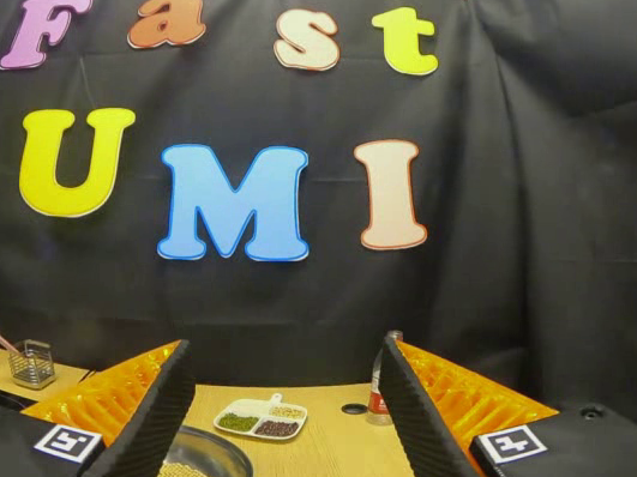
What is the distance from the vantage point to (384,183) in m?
0.948

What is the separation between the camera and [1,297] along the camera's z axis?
77.9cm

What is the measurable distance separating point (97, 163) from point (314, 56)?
0.676 m

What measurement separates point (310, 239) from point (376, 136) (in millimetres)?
348

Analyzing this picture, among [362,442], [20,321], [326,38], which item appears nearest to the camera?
[362,442]

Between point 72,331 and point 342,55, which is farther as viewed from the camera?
point 342,55

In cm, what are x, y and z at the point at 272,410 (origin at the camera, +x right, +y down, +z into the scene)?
(-8.5, 40.6, 71.8)

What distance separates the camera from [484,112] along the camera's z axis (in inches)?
37.33

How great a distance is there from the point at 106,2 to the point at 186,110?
1.890 feet

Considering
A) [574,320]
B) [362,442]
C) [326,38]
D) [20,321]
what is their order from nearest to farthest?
1. [362,442]
2. [574,320]
3. [20,321]
4. [326,38]

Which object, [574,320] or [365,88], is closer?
[574,320]

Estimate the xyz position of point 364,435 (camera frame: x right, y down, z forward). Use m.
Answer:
(0.091, 0.427, 0.639)

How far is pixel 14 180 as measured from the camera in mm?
795

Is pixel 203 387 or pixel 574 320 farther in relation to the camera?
pixel 203 387

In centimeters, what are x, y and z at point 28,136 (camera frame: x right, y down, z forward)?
(-79.8, -29.0, 80.1)

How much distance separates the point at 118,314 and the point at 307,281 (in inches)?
18.87

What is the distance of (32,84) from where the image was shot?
81.3cm

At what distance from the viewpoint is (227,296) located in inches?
34.99

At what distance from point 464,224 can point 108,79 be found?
1067mm

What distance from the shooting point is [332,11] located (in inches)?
38.44

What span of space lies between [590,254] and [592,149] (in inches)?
10.38

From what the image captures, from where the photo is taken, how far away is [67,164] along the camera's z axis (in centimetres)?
83.3

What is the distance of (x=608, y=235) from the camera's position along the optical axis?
64.1cm
